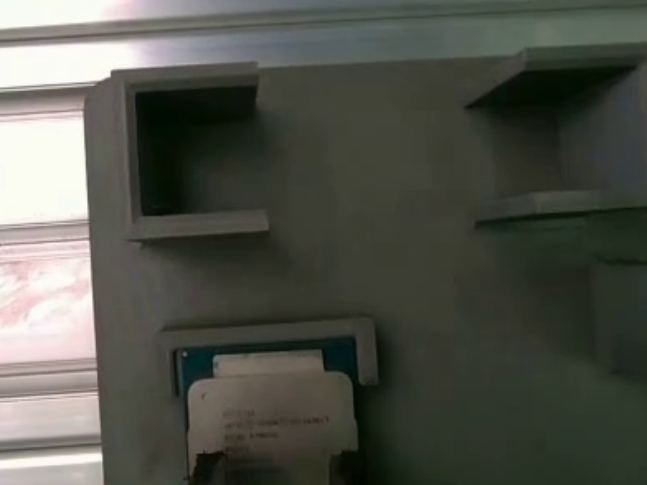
Question: How far into the scene is point (188, 226), counting from the camera, in cm? Reply in plain English.
Answer: Point (188, 226) sits 14.2 centimetres from the camera.

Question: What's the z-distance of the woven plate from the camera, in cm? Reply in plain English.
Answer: This image doesn't seem to have a woven plate in it.

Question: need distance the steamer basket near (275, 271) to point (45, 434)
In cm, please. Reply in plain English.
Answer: No steamer basket in view, so I can't say.

Question: From the camera, how far is point (492, 243), in cm? Reply in plain English.
Answer: From where the picture was taken, point (492, 243) is about 19.3 centimetres away.

Question: Find the cpu. Give the pixel, then the depth in cm.
Answer: (268, 423), 16.8 centimetres

